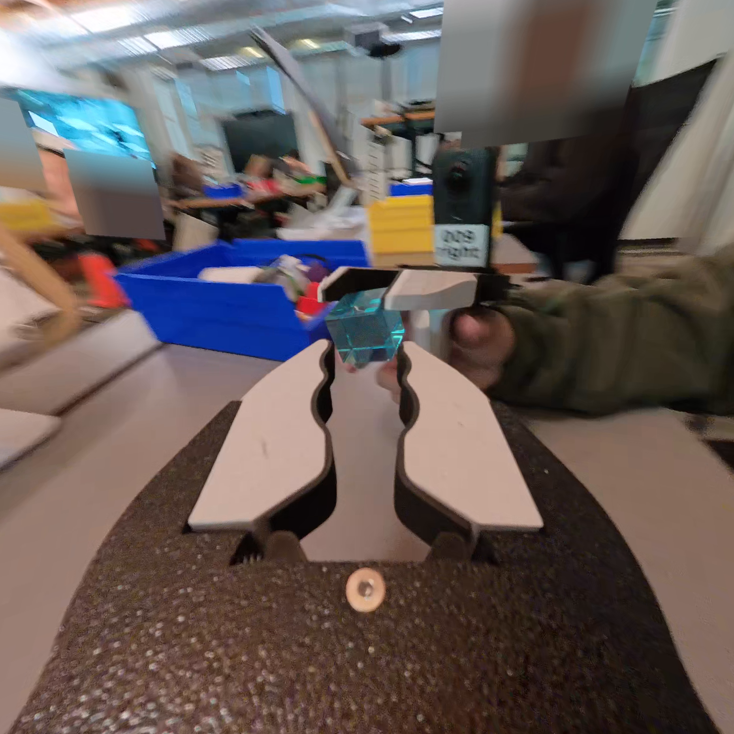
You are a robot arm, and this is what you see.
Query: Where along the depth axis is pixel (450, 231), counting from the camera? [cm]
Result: 24.3
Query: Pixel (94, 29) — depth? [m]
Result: 4.517
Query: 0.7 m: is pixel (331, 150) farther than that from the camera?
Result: yep
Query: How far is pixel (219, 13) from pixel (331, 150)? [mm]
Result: 5758
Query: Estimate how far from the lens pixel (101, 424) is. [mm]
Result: 322
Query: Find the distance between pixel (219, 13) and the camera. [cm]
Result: 446.6
